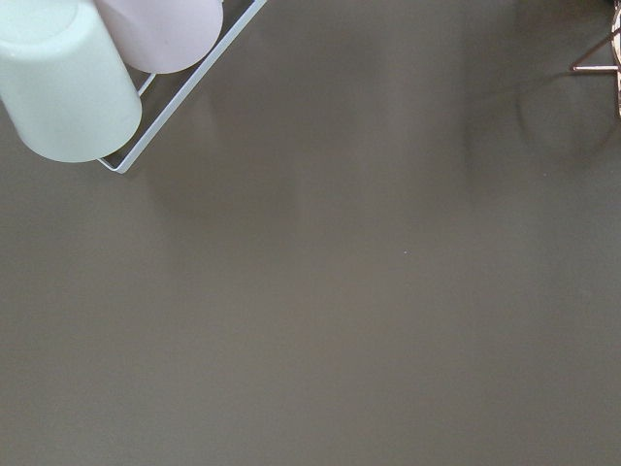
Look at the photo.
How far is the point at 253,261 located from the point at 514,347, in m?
About 0.224 meters.
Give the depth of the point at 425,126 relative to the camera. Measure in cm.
The point at 425,126 sits about 37.2 centimeters away.
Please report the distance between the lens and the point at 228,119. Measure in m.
0.368 meters or so.
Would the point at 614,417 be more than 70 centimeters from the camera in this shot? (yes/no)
No
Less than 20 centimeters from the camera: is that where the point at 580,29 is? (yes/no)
No
